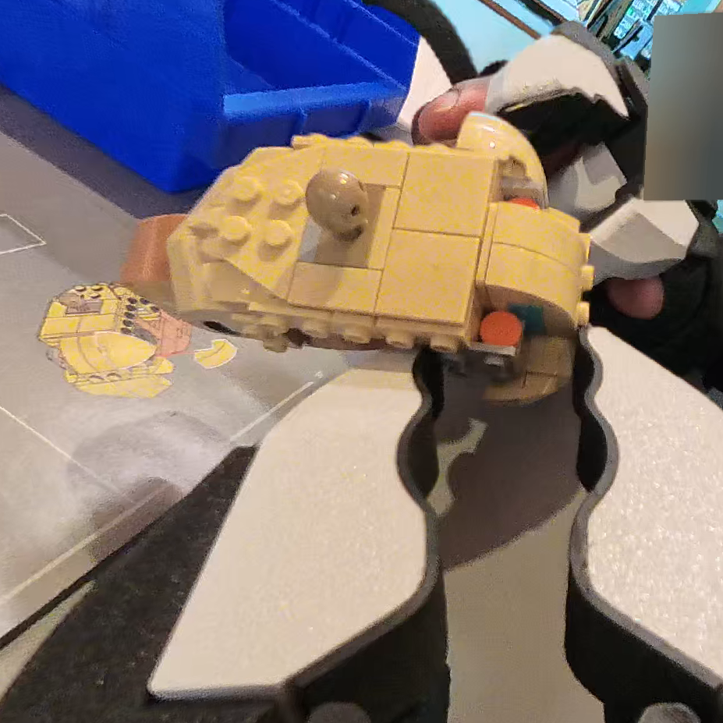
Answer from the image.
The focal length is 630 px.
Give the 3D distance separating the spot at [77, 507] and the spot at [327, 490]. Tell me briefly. Just about 116 mm.
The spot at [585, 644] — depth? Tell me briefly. Close to 67 mm.
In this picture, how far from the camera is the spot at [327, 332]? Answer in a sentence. It's about 120 mm away.
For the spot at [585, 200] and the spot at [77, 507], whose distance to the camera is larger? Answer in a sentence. The spot at [585, 200] is the farther one.
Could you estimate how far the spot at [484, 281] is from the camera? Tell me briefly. Close to 107 mm.
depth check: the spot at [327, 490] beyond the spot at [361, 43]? no
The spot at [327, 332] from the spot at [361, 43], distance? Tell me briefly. Approximately 374 mm.
